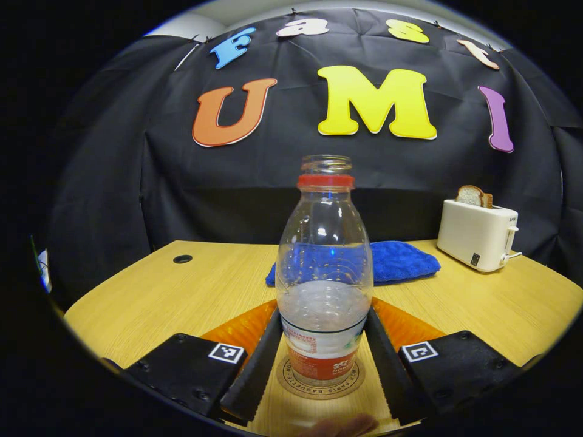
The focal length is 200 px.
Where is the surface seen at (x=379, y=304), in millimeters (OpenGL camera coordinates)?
(54, -63, -102)

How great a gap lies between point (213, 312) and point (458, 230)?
51.4 centimetres

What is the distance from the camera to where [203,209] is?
0.53 meters

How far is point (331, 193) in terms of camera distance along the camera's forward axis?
85 mm

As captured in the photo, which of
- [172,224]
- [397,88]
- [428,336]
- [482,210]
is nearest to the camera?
[428,336]

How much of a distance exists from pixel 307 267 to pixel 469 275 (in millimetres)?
381

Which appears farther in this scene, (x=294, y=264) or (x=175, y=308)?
(x=175, y=308)

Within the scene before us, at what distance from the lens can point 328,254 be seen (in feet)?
0.27

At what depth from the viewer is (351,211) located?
0.09m

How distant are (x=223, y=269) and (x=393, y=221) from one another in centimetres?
42.5

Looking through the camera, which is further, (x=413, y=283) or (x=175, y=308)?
(x=413, y=283)

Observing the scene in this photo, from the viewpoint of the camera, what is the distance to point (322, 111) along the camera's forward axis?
0.42 metres

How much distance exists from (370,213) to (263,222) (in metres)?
0.27

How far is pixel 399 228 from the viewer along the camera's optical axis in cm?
45.3

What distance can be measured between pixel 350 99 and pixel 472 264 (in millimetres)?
540

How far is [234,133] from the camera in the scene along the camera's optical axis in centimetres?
47.3

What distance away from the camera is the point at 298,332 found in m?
0.08

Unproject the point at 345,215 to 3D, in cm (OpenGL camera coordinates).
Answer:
(2.4, 0.1, -8.4)

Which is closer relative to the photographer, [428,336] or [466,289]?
[428,336]

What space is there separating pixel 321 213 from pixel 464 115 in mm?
677

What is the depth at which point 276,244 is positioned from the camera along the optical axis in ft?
1.69

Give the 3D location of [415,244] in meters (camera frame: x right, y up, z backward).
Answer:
(0.327, -0.079, -0.438)

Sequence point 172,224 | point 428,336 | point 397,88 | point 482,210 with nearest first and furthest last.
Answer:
point 428,336
point 482,210
point 397,88
point 172,224
